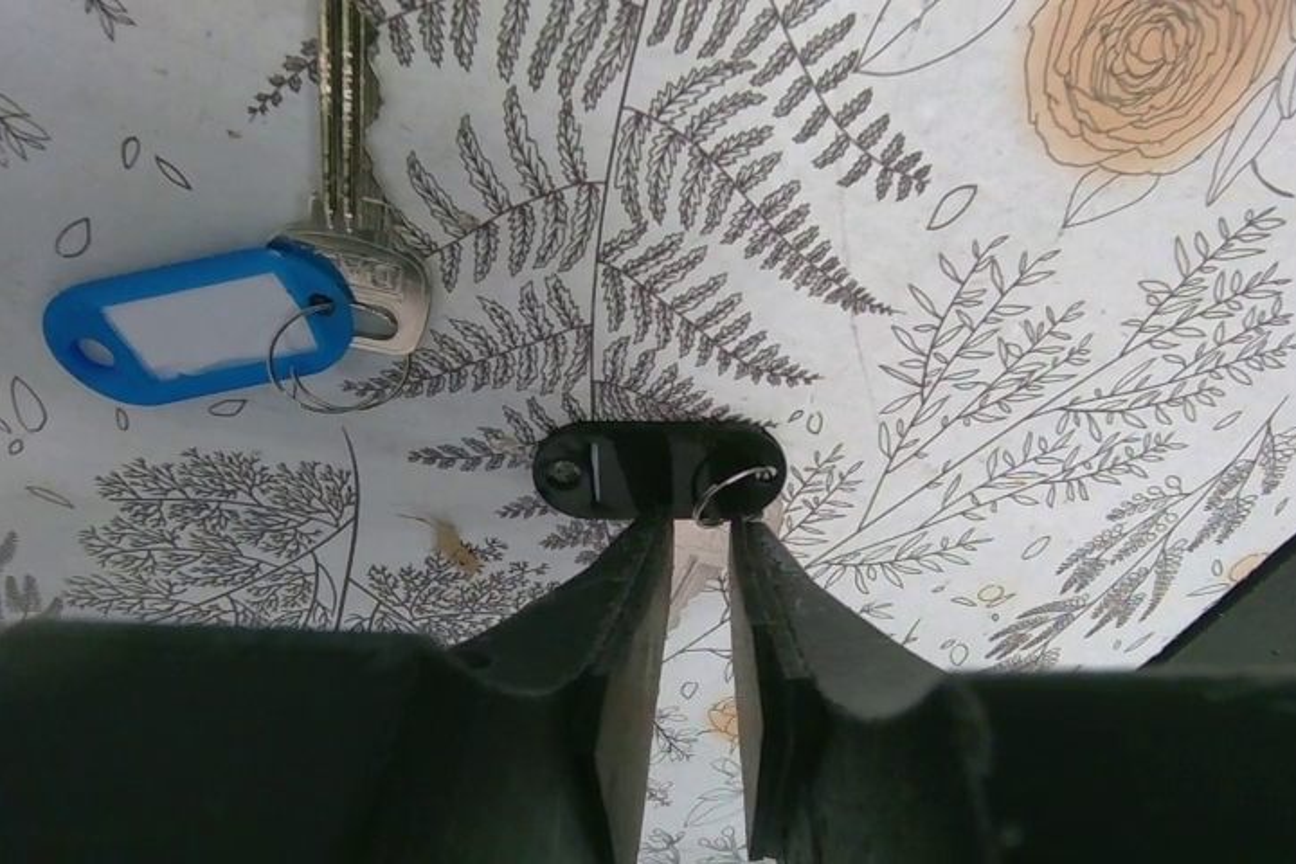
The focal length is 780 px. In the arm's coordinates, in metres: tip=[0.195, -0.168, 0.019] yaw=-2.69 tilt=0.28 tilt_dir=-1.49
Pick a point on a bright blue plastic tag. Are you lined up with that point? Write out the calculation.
Bright blue plastic tag: pixel (161, 333)
Where the gripper would land: (693, 521)
Gap right in the image ≈ -0.085 m
Gap up in the image ≈ 0.045 m
Image right, in the arm's axes = (cos(yaw), sin(yaw)) = (cos(-2.69), sin(-2.69)) = (-0.900, -0.436)
Image up, in the arm's axes = (-sin(yaw), cos(yaw)) = (0.436, -0.900)
Move = gap right × image right + gap up × image up = -0.085 × (-0.900, -0.436) + 0.045 × (0.436, -0.900) = (0.096, -0.003) m
Goal = tip + move = (0.195, -0.168) + (0.096, -0.003) = (0.291, -0.171) m
Length of the move = √(0.096² + (-0.003)²) = 0.096 m
Lined up (within 0.02 m)? 0.096 ≥ 0.02, so no
